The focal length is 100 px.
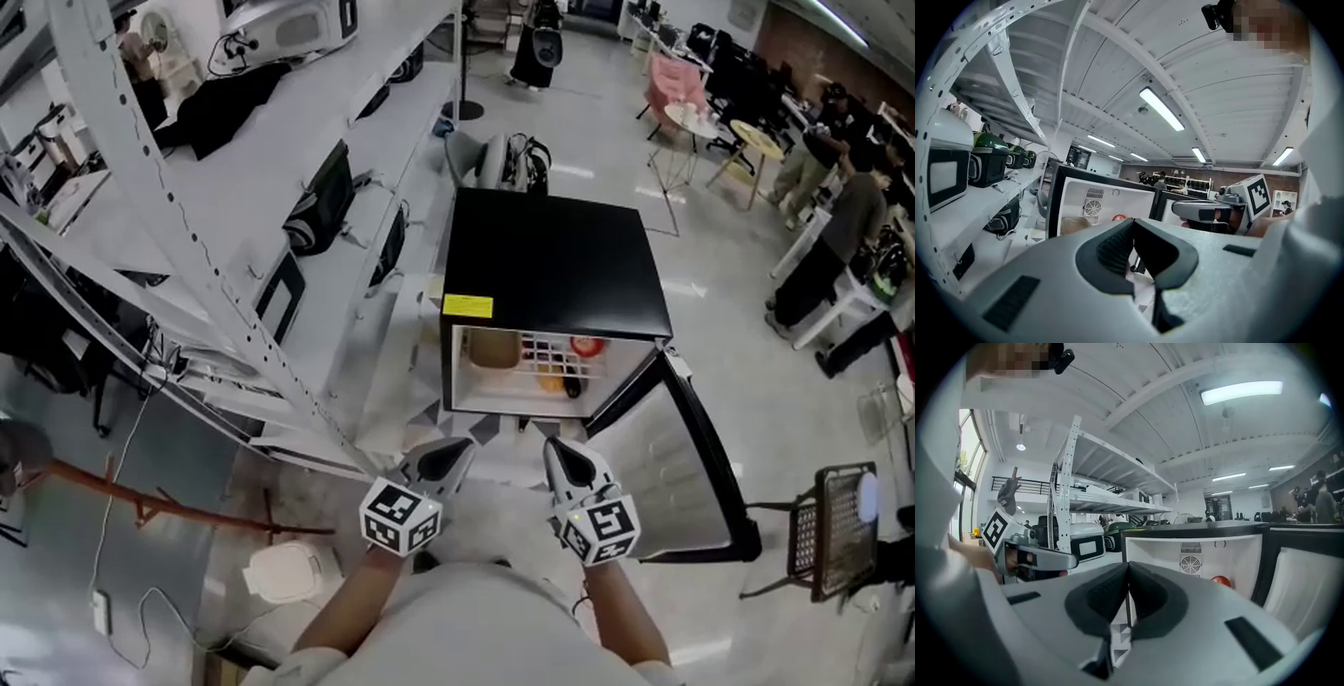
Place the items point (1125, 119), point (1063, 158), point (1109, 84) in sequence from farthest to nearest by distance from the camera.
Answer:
point (1063, 158) → point (1125, 119) → point (1109, 84)

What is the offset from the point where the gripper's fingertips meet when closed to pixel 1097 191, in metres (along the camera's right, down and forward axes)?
(-0.177, 0.061, 0.384)

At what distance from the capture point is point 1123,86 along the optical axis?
5.174 ft

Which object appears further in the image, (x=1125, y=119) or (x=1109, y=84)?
(x=1125, y=119)

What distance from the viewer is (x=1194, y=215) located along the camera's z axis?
0.136 metres

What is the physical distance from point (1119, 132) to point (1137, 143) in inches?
34.04

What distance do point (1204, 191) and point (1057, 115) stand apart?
463.7 cm

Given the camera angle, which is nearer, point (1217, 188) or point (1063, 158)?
point (1217, 188)

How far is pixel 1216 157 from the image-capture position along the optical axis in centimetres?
331.2

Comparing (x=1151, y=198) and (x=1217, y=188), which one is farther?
(x=1217, y=188)

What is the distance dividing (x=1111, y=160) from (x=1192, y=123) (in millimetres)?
3581

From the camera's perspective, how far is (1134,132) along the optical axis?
10.573 ft

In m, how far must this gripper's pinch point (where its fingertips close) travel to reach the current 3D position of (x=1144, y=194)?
0.391

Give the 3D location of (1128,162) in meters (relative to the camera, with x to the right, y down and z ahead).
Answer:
(-0.087, -0.305, 4.883)

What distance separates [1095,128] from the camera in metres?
3.650

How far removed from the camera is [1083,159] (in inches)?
163.77

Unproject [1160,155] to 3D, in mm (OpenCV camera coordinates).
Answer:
(1348, -621, 4473)

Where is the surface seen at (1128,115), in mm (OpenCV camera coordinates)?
(-48, -1433, 2540)

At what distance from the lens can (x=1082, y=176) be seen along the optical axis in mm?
242

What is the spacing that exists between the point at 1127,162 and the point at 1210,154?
3.467 metres

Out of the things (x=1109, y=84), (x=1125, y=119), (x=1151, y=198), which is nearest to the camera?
(x=1151, y=198)

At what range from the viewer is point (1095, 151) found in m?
4.180

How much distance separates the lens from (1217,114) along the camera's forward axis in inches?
58.50

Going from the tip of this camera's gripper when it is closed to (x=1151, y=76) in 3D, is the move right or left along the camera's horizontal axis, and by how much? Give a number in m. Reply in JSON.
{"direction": "right", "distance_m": 0.324}

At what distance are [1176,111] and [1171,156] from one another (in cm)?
264.7

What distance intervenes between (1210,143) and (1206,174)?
5.735ft

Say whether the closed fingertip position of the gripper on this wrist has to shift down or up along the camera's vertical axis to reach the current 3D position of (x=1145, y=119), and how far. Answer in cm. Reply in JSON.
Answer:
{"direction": "up", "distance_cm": 137.9}
